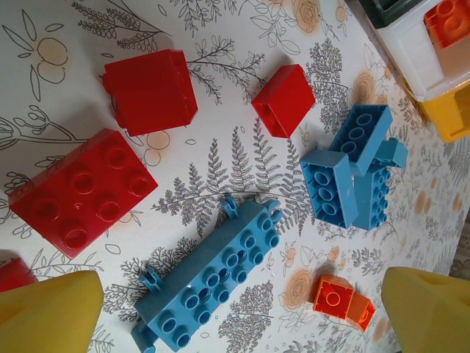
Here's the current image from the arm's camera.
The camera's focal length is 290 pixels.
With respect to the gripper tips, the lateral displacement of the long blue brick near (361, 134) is 107 millimeters to the right.
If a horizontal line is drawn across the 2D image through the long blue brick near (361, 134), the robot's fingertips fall below it.
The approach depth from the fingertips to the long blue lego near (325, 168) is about 134 millimeters.
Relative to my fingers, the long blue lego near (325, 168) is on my right.
